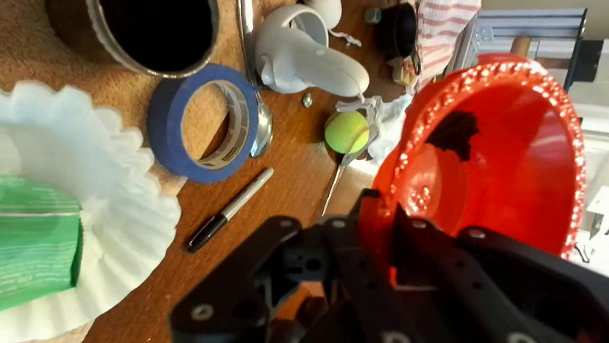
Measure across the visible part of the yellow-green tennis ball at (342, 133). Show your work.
Actual span ≈ 6.4 cm
Edges: (324, 133), (369, 133)
Span in pixels = 369 - 324 = 45 px
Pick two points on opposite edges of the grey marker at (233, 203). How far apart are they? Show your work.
Actual span ≈ 13.2 cm
Edges: (187, 251), (269, 168)
Span in pixels = √((269 - 187)² + (251 - 168)²) = 117 px
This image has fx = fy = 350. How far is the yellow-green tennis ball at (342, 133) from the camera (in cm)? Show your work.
Depth = focal length · actual span / span in pixels = 350 · 6.4 / 45 = 49.8 cm
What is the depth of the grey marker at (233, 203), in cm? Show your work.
Depth = focal length · actual span / span in pixels = 350 · 13.2 / 117 = 39.5 cm
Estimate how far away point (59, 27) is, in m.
0.21
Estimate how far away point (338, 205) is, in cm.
58.9
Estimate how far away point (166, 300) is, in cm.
34.7
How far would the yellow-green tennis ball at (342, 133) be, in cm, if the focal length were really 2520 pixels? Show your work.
Depth = focal length · actual span / span in pixels = 2520 · 6.4 / 45 = 358.4 cm
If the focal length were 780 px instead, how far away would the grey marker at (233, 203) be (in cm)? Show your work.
Depth = focal length · actual span / span in pixels = 780 · 13.2 / 117 = 88.0 cm
